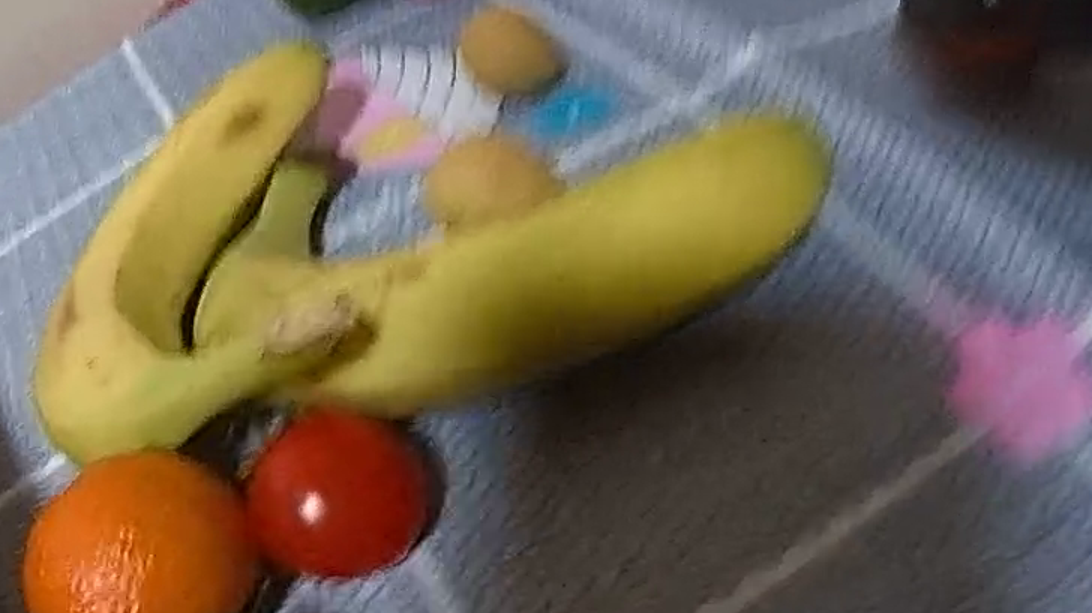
The width of the small red tomato at (x=336, y=483) is 30 millimeters.
The vector from the oval orange fruit at (x=144, y=565) to the small red tomato at (x=336, y=483) has a length of 33 millimeters.
The small red tomato at (x=336, y=483) has a depth from the camera of 146 millimeters.
